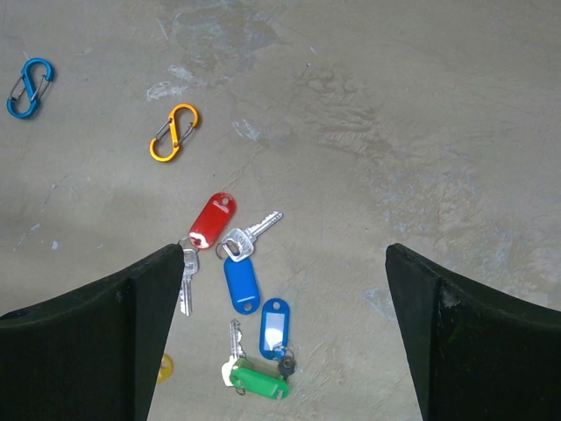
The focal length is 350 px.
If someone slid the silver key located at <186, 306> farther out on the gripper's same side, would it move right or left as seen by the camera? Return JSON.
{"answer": "left"}
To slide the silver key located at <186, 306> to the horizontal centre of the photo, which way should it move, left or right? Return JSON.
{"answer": "right"}
